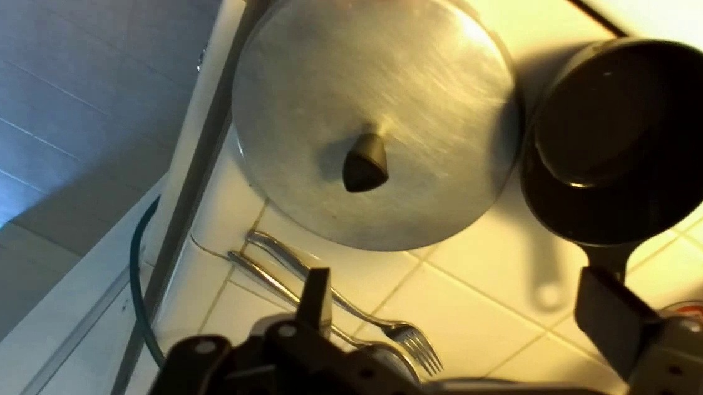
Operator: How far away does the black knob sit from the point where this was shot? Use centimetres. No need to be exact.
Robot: 21
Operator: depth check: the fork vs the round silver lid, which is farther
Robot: fork
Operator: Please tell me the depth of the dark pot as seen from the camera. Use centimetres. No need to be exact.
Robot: 24
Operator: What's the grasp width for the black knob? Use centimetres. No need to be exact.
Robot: 2
